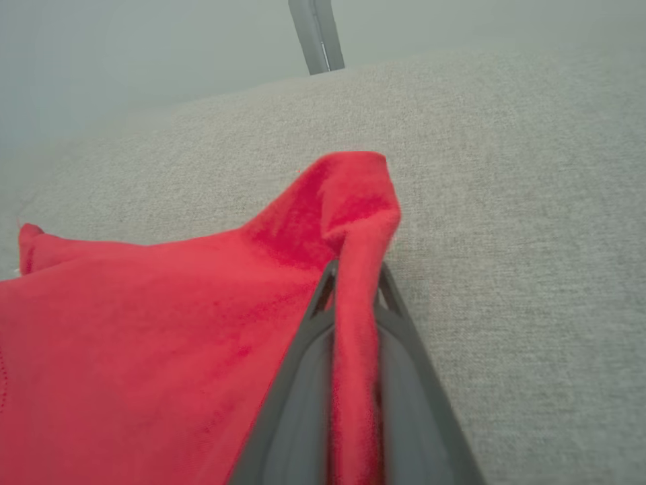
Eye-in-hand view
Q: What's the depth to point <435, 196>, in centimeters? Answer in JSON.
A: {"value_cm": 17.4}
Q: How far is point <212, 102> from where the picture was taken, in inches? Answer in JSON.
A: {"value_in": 14.8}
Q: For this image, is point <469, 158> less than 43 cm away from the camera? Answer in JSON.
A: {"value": true}
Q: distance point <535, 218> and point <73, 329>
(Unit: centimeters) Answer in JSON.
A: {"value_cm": 21.2}
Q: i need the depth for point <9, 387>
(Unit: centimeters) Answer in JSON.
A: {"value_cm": 14.2}
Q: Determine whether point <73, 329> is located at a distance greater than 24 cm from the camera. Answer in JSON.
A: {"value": false}
